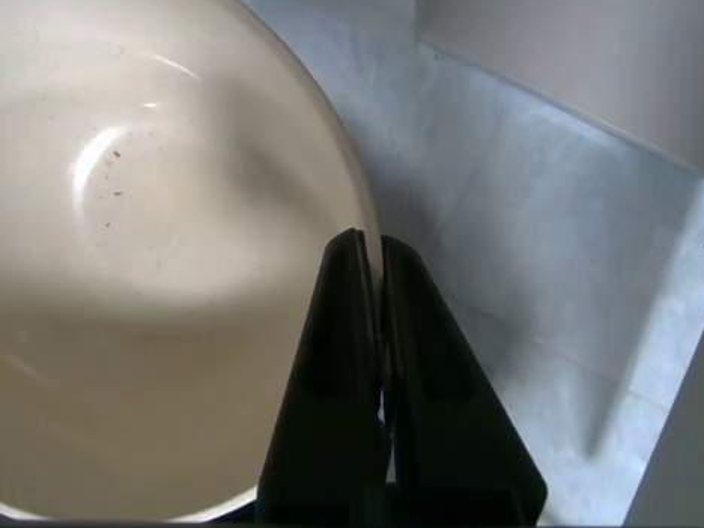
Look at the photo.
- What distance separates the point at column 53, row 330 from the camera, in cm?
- ~17.8 centimeters.
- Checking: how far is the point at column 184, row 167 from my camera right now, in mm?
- ~168 millimeters.
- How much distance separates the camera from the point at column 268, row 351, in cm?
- ~16.7 centimeters.
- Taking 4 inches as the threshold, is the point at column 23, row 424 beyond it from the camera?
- Yes.
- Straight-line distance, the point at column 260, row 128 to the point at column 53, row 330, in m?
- ~0.109 meters.
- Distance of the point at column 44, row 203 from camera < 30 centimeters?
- Yes.
